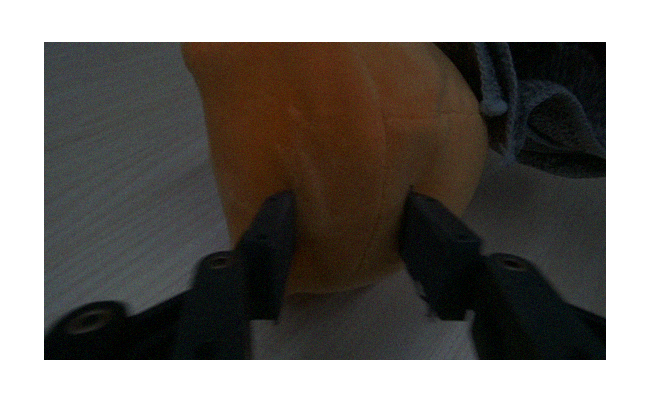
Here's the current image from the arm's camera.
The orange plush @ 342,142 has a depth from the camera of 8 centimeters.
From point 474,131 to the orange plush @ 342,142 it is 5 centimeters.
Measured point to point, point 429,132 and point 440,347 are 11 centimeters apart.
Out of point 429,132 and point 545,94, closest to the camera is point 429,132.
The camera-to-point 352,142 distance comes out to 8 centimeters.
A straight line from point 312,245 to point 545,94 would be 12 centimeters long.
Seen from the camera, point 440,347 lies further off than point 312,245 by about 4 centimeters.
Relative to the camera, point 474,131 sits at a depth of 10 centimeters.
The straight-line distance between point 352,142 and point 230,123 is 4 centimeters.
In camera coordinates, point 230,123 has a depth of 10 centimeters.
